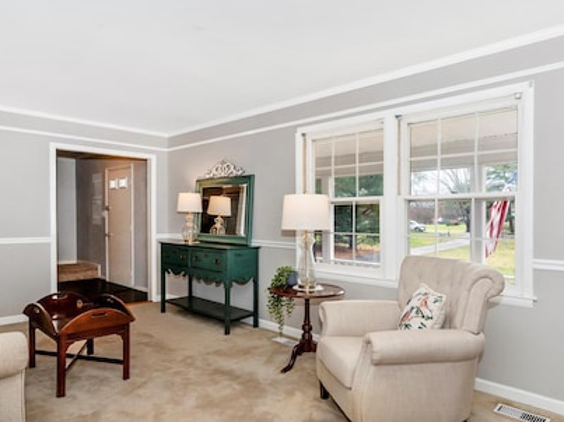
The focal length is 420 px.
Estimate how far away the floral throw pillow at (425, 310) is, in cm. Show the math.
Edge pixels: (402, 310), (445, 310)
Real size ~ 25.0 cm
Apparent size = 445 - 402 = 43 px
Depth = focal length * real size / apparent size = 420 * 25.0 / 43 = 244.2 cm
